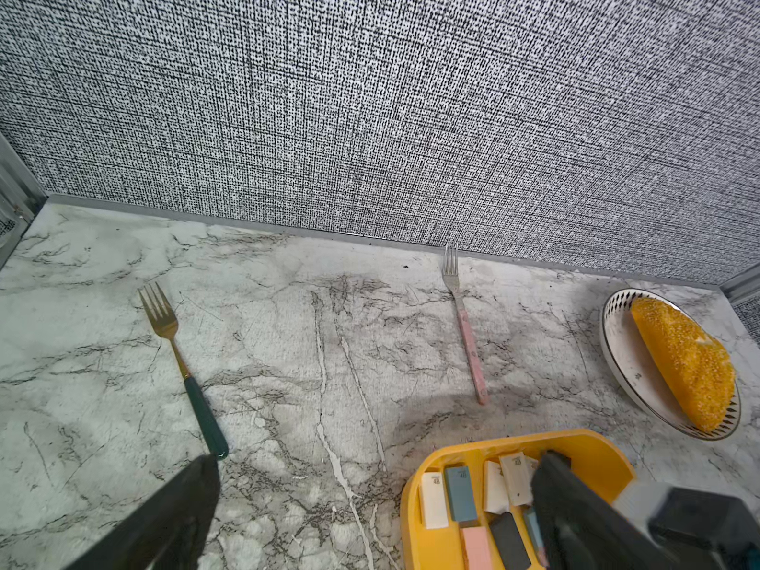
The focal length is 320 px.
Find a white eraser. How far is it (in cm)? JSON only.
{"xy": [490, 465], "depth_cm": 33.2}
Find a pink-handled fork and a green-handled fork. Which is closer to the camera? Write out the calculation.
Pink-handled fork: pixel (449, 265), depth ≈ 47.4 cm
Green-handled fork: pixel (158, 309), depth ≈ 35.0 cm
Depths: 35.0 < 47.4
Answer: green-handled fork
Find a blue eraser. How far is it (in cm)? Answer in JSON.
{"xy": [459, 484], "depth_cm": 31.4}
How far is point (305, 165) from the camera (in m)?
0.406
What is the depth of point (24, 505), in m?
0.255
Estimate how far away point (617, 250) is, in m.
0.544
